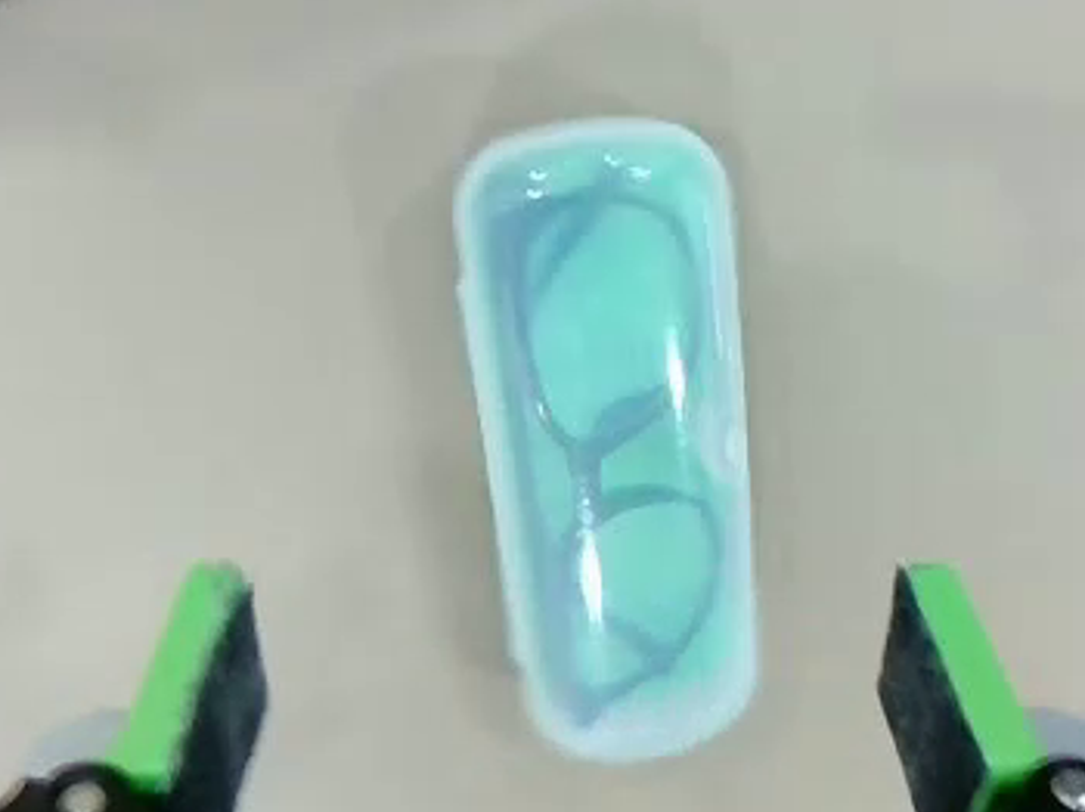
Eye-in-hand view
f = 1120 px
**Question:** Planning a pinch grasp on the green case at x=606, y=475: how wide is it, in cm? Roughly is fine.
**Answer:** 6 cm

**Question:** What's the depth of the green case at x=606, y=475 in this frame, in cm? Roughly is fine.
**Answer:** 25 cm

